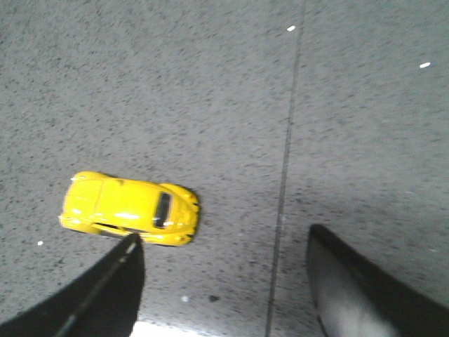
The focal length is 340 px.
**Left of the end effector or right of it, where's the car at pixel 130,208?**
left

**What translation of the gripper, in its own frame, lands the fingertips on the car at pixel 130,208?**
2.8 inches to the left, 1.9 inches down and 4.8 inches forward

